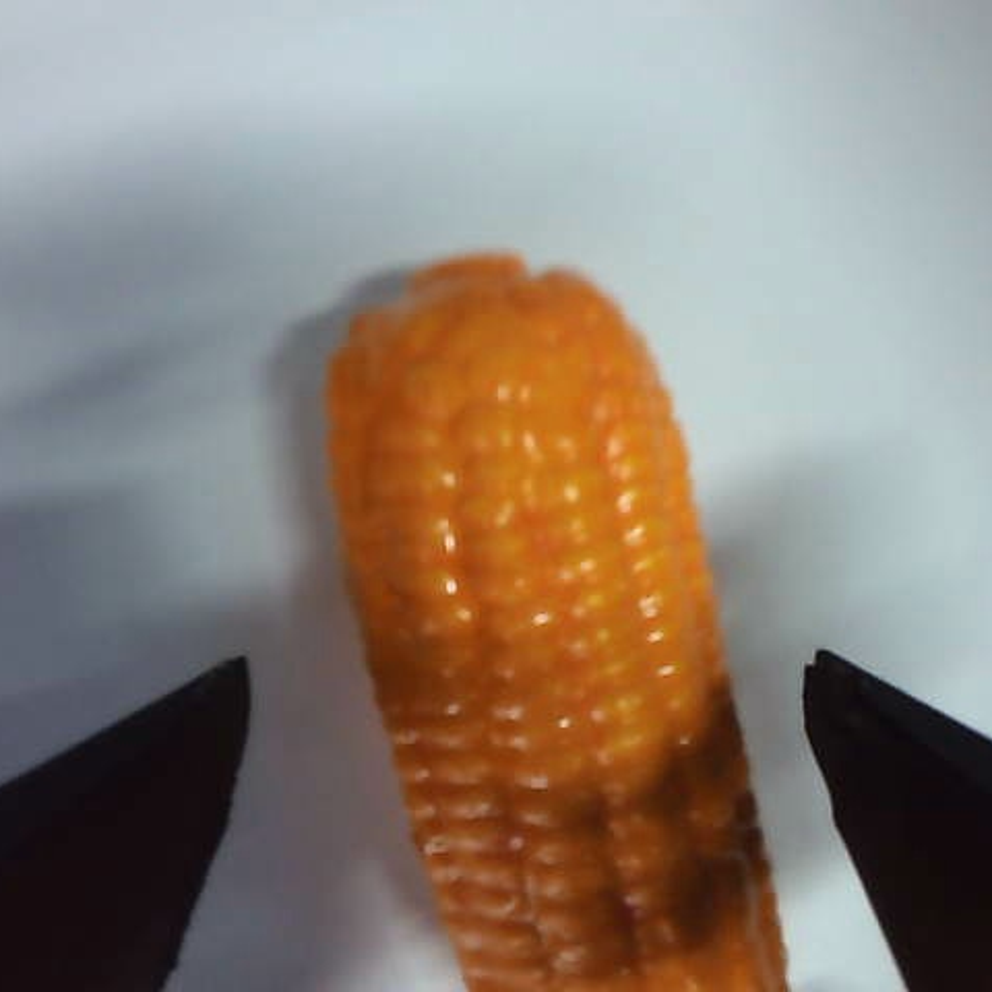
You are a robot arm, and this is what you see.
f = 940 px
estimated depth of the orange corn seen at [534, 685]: 5 inches.
